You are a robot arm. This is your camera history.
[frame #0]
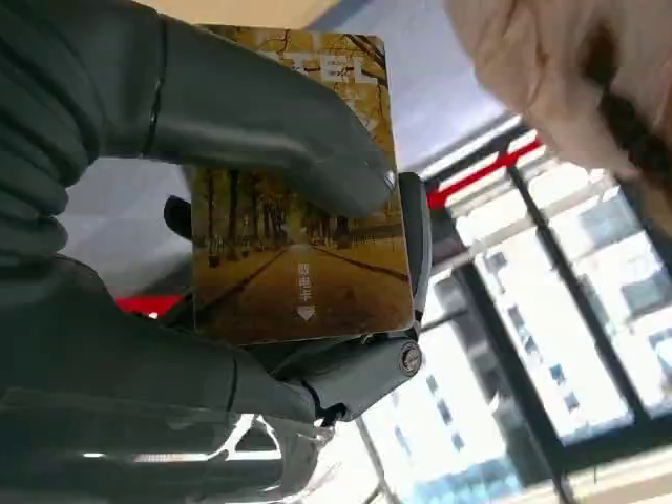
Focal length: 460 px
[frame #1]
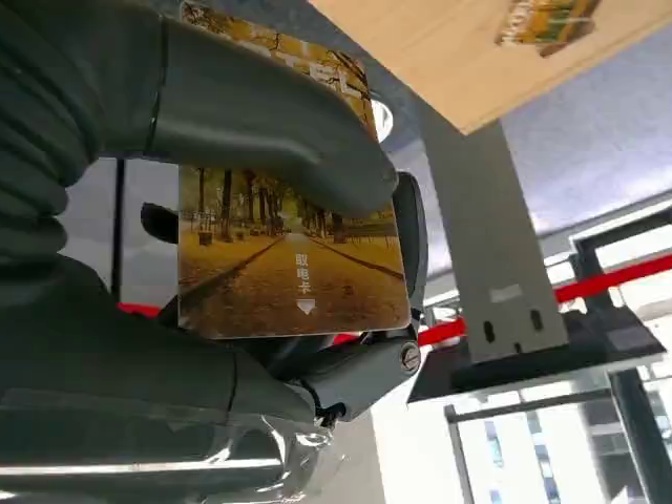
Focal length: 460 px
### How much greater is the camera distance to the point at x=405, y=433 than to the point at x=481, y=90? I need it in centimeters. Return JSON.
{"estimate_cm": 236}

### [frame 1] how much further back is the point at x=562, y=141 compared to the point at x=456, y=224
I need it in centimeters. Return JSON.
{"estimate_cm": 87}

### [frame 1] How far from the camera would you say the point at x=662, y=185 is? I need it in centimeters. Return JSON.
{"estimate_cm": 242}

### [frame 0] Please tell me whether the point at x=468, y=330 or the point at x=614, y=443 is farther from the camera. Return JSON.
{"estimate": "point at x=468, y=330"}

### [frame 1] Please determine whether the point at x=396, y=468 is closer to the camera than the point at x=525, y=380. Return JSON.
{"estimate": false}

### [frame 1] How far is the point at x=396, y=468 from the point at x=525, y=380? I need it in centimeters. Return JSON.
{"estimate_cm": 213}

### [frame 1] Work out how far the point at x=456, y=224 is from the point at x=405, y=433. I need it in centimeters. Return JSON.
{"estimate_cm": 218}

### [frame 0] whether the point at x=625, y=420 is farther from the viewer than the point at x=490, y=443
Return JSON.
{"estimate": false}

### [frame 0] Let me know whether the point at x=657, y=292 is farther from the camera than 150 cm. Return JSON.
{"estimate": true}

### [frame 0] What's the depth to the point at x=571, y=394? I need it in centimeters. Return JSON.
{"estimate_cm": 262}

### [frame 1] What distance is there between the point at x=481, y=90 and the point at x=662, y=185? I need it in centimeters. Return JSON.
{"estimate_cm": 259}

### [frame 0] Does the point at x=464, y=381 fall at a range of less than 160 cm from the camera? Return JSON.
{"estimate": false}

